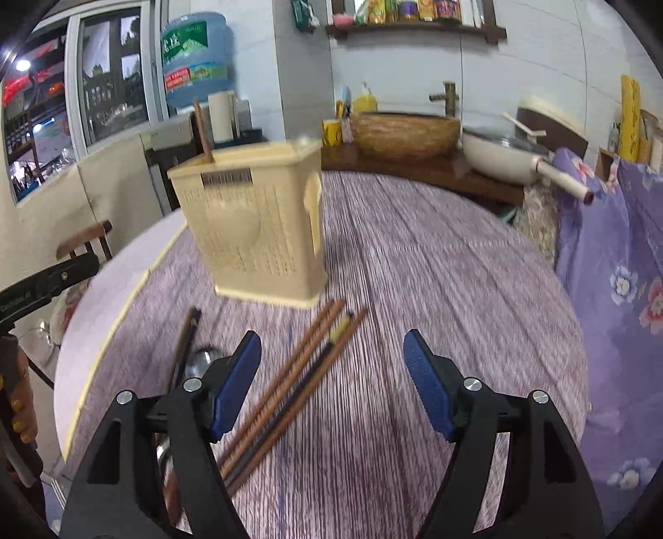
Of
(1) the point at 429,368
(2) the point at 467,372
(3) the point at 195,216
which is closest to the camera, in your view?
(1) the point at 429,368

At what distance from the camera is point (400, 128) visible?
61.9cm

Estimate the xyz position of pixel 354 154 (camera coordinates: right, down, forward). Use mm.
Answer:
(75, -390, 814)

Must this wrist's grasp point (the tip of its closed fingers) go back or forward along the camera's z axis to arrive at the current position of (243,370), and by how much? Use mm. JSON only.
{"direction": "back", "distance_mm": 40}

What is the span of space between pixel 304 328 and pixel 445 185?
57.9cm

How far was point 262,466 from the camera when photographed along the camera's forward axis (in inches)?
5.37

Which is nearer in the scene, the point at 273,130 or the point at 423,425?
the point at 423,425

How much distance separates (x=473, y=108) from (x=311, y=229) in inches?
40.32

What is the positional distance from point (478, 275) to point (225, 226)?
0.293 m

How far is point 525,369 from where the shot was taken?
17.2cm

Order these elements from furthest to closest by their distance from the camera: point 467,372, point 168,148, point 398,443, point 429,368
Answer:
point 168,148
point 467,372
point 398,443
point 429,368

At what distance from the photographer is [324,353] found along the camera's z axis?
0.213 metres

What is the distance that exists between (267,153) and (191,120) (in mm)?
640

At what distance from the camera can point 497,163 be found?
0.521 meters

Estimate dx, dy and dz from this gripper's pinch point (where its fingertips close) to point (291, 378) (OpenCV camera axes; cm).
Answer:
(-3.4, 5.5, 6.5)

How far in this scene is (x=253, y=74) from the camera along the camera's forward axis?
0.713 metres

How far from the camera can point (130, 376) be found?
0.619 feet

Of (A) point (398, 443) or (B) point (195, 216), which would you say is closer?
(A) point (398, 443)

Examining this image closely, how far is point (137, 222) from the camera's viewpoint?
0.812 metres

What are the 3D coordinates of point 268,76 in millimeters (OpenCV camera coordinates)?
(-227, -682, 700)

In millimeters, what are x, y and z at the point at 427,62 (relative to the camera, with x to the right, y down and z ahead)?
(394, -846, 743)

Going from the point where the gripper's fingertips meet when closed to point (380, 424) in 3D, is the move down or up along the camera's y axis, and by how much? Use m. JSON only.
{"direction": "down", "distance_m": 0.080}

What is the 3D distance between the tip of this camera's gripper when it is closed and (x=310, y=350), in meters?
0.096

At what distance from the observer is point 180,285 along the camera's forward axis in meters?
0.304

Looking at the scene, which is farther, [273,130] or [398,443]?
[273,130]

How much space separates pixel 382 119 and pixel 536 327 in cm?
64.6

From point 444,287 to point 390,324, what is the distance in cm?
8.7
